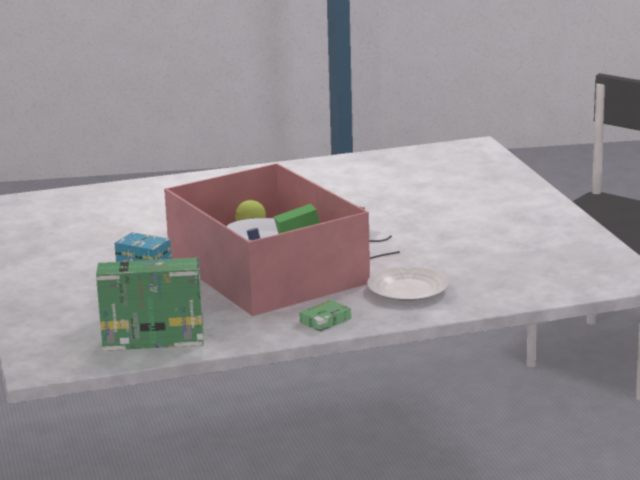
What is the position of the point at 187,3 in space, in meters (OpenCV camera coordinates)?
(-0.546, -0.975, 6.387)

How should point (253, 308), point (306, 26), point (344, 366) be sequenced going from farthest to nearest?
point (306, 26) → point (344, 366) → point (253, 308)

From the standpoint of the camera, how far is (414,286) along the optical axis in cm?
340.8

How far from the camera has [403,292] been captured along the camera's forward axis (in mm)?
3380

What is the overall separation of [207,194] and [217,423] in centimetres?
115.9

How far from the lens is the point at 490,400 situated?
465.5cm

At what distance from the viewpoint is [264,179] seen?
12.086ft

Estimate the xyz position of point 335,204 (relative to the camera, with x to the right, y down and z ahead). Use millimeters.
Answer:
(35, -80, 3486)

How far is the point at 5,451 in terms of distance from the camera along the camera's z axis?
14.618 feet

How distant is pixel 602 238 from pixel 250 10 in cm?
309.3

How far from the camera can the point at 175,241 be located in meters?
3.562

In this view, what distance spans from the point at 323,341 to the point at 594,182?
2004 millimetres

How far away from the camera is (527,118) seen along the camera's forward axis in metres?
6.747

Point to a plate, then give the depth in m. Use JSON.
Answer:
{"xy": [407, 282], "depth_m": 3.429}

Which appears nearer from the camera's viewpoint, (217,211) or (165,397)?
(217,211)

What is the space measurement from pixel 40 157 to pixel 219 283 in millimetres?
3330

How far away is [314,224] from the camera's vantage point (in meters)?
3.445

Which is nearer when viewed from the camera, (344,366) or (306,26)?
(344,366)
